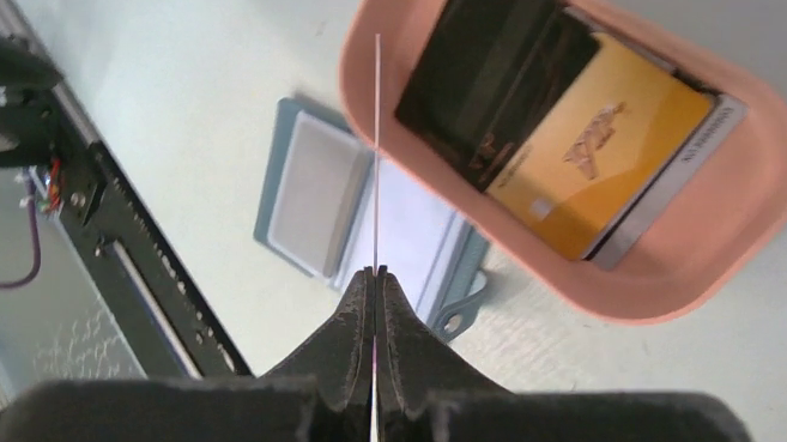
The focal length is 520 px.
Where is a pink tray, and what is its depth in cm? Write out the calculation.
Position in the image: (733, 205)
Edges: (504, 250), (626, 12)
Span in the image = sqrt((626 - 504)^2 + (250 - 12)^2) = 267 px
True span ≈ 10.3 cm
Depth = focal length * true span / span in the image = 520 * 10.3 / 267 = 20.1 cm
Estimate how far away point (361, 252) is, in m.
0.310
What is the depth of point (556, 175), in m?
0.232
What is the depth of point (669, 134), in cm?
20.5
